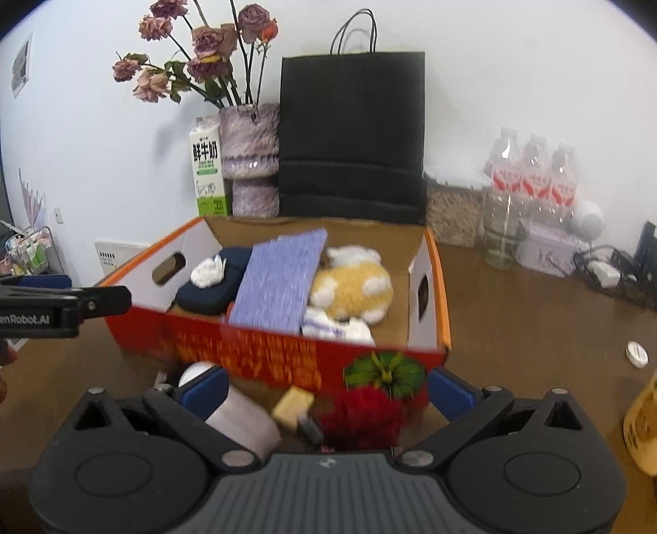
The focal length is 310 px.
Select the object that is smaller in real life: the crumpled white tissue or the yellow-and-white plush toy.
The crumpled white tissue.

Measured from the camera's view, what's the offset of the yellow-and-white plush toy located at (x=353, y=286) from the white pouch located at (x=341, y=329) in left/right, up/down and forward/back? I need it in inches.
Right 0.5 in, up 1.5 in, forward 0.7 in.

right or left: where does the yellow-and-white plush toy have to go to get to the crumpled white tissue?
Left.

